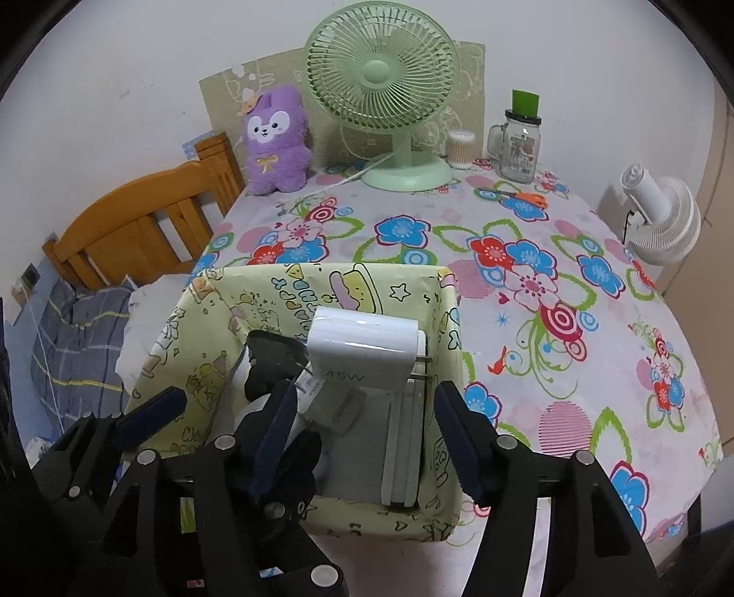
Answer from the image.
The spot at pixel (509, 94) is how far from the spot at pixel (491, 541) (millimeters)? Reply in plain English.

Around 706 mm.

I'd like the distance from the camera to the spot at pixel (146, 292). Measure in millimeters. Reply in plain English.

Maybe 480 mm.

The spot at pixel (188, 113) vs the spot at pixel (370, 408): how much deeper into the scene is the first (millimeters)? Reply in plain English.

Just about 206 mm.

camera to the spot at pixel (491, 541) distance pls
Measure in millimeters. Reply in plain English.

I'd say 41 mm.

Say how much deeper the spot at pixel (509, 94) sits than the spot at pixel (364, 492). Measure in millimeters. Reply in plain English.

The spot at pixel (509, 94) is 243 mm farther back.

